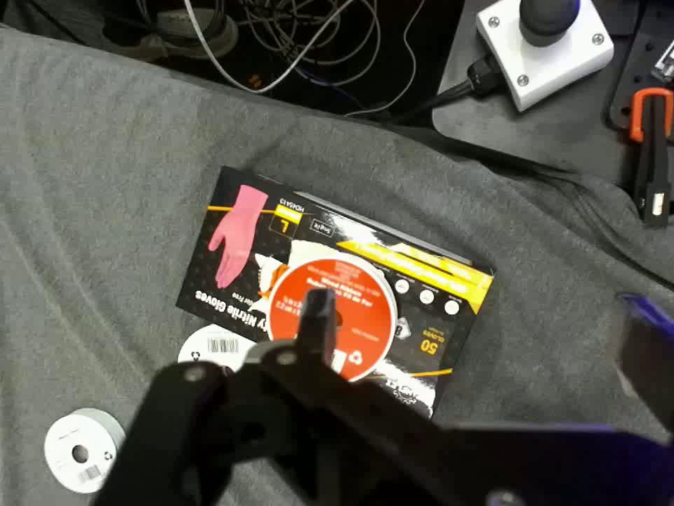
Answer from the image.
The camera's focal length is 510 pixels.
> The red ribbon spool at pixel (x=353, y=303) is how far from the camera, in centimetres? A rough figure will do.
Roughly 39 centimetres.
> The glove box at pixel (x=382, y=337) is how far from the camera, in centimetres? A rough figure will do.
Roughly 39 centimetres.
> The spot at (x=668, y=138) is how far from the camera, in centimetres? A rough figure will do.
Roughly 39 centimetres.
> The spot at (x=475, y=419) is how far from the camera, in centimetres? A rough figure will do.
Roughly 46 centimetres.
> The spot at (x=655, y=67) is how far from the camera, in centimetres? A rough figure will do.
Roughly 38 centimetres.
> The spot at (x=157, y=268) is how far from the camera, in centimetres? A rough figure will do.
Roughly 54 centimetres.
